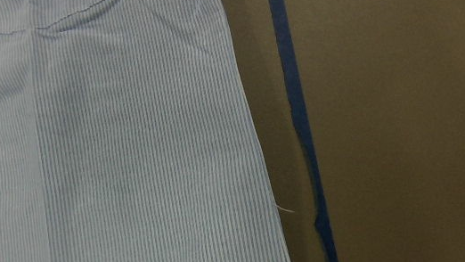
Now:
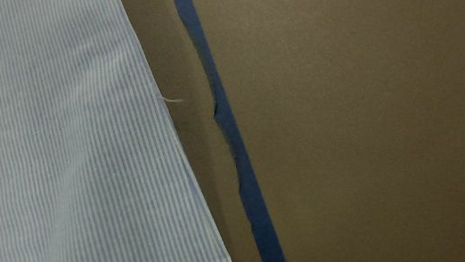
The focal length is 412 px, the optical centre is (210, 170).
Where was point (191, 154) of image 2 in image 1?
[292, 253]
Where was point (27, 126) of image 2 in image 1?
[150, 197]
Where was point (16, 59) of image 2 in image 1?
[143, 131]
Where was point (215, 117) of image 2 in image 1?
[315, 225]
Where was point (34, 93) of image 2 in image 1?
[158, 167]
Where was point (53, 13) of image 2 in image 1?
[181, 96]
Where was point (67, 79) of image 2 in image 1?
[190, 162]
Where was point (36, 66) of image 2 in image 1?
[162, 143]
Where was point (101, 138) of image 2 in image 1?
[220, 228]
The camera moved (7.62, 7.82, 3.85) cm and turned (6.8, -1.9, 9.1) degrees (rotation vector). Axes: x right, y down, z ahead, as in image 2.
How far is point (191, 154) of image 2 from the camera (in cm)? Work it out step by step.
Same point in image 1: (292, 253)
Lens distortion: small
With the camera's turn undone = (292, 253) rotated by (-6.8, 1.9, -9.1) degrees = (326, 290)
Shift in y = 290 - 154 = 136 px
Pixels from centre = 290 - 170 = 120 px
Depth = (focal length * move down - pixels from centre * move ahead) / shift = (412 * 7.82 - 120 * 3.85) / 136 = (3221.84 - 462) / 136 = 2759.84 / 136 = 20.3 cm
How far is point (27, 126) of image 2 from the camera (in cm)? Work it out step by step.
Same point in image 1: (150, 197)
Lens distortion: small
With the camera's turn undone = (150, 197) rotated by (-6.8, 1.9, -9.1) degrees = (172, 255)
Shift in x = 172 - 27 = 145 px
Pixels from centre = 172 - 210 = -38 px
Depth = (focal length * move right - pixels from centre * move ahead) / shift = (412 * 7.62 - (-38) * 3.85) / 145 = (3139.44 - (-146.3)) / 145 = 3285.74 / 145 = 22.7 cm
